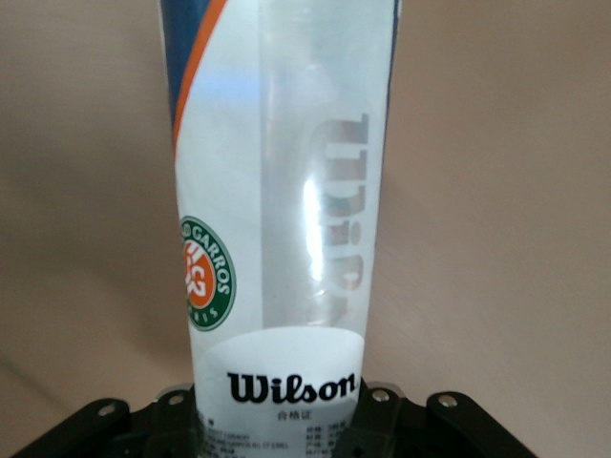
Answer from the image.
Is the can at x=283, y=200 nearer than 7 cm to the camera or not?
no

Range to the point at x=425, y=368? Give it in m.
about 0.265 m

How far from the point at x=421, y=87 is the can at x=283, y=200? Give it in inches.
about 7.9 in

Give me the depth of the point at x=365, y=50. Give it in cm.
about 9.2 cm

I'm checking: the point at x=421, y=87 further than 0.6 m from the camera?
no

